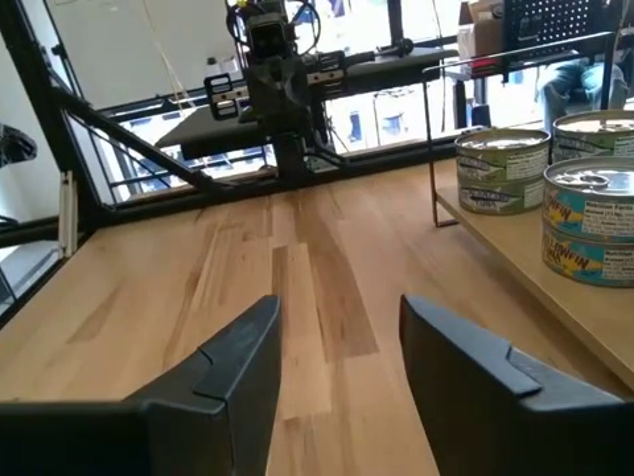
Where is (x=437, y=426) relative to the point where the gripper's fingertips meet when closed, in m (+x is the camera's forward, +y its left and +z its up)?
(-0.025, -0.016, -0.018)

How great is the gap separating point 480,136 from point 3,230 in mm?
815

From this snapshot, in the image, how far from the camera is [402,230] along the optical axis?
0.53 m

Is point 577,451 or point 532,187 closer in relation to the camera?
point 577,451

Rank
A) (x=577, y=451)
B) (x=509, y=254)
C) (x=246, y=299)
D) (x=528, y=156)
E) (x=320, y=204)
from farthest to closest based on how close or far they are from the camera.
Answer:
(x=320, y=204) > (x=246, y=299) > (x=528, y=156) > (x=509, y=254) > (x=577, y=451)

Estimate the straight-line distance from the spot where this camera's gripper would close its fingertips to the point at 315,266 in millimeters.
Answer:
375

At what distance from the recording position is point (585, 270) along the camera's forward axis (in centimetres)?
29.4

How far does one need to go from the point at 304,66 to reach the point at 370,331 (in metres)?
0.34

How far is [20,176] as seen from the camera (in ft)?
9.94

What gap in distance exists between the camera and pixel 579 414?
4.7 centimetres

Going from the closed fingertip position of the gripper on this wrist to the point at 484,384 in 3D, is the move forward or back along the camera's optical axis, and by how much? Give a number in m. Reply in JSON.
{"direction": "back", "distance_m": 0.043}

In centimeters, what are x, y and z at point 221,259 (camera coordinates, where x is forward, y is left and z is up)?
(54.5, 12.2, -2.8)

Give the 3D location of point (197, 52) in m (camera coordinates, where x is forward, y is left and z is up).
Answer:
(2.779, 0.783, 1.215)

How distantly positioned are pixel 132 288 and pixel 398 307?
322mm

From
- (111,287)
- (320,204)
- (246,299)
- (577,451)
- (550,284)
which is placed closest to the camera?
(577,451)

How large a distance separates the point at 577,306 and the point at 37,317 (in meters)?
0.54

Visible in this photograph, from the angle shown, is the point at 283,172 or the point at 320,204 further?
the point at 283,172

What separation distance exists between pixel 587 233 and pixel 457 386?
0.26m

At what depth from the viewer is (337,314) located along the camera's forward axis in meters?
0.40

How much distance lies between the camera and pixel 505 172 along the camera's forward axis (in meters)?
0.40

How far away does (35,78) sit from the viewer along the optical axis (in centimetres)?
65.1

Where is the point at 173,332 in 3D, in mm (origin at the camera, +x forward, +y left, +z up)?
(414, 140, -92)

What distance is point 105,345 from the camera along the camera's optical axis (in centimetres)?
41.2

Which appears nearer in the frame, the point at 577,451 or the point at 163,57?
the point at 577,451

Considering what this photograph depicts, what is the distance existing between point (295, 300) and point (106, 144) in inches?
22.07

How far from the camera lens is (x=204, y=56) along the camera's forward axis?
109.88 inches

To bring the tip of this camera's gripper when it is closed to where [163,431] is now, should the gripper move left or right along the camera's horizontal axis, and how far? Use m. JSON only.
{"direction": "left", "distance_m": 0.022}
